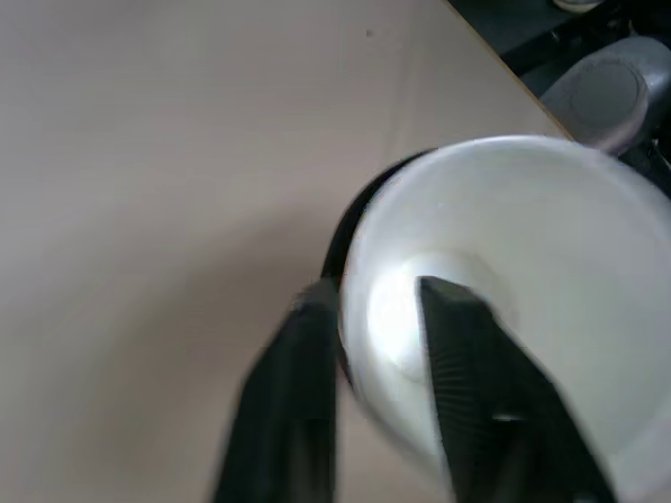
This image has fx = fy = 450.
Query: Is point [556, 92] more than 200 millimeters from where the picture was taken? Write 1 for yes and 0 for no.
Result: 1
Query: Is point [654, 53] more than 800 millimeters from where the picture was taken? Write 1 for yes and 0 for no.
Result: 0
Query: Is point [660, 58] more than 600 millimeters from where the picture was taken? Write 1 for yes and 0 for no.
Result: 0
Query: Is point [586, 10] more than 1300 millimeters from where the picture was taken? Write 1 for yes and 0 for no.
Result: 0
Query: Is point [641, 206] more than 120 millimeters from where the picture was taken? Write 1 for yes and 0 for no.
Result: 0
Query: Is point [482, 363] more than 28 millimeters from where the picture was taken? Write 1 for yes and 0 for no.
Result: 1
